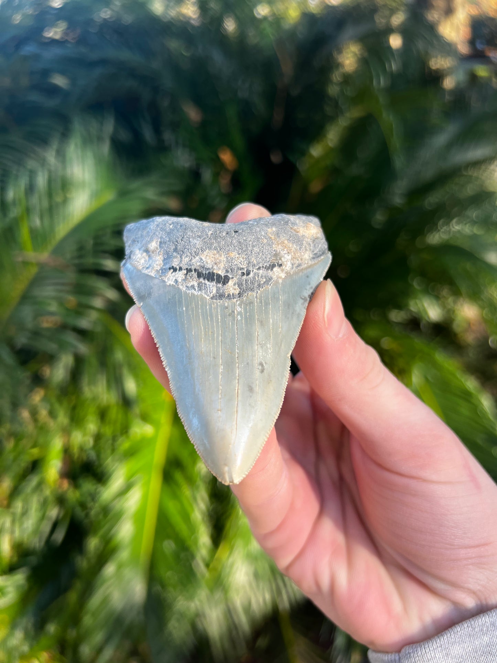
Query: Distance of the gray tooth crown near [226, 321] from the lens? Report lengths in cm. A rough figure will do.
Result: Estimated at 17 centimetres.
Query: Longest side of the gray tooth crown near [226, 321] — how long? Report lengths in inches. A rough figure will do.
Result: Approximately 3 inches.
